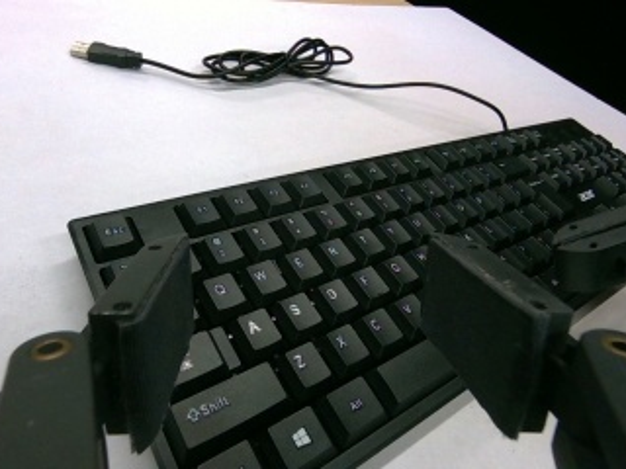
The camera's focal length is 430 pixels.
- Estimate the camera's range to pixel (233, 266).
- 6.7 inches
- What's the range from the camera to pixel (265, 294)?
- 6.4 inches
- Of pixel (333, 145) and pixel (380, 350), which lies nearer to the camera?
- pixel (380, 350)
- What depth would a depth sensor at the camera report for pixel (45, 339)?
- 2.6 inches
